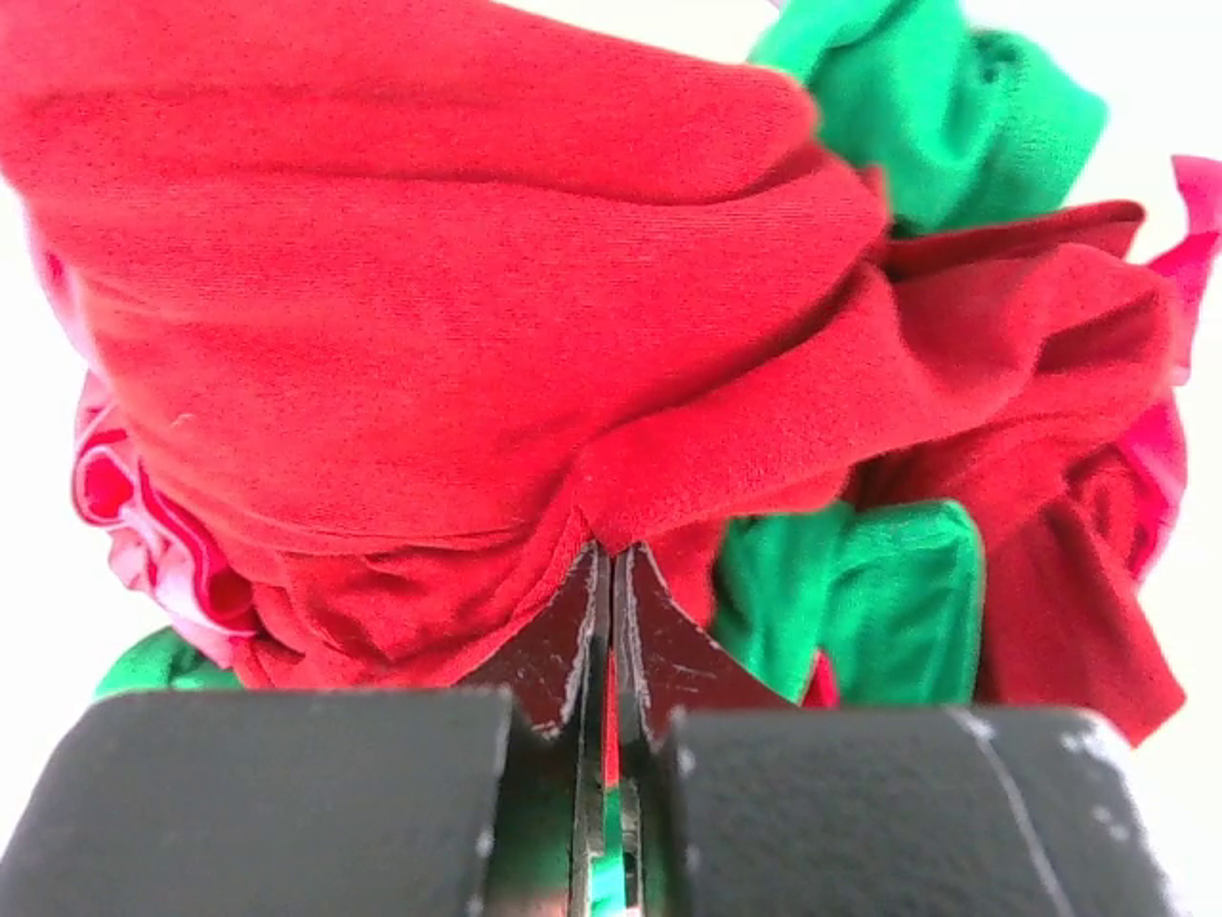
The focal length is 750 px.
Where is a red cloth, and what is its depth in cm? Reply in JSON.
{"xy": [447, 310], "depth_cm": 14.0}
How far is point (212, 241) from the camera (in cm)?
13.8
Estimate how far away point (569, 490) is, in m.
0.15
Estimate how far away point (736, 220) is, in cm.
14.7
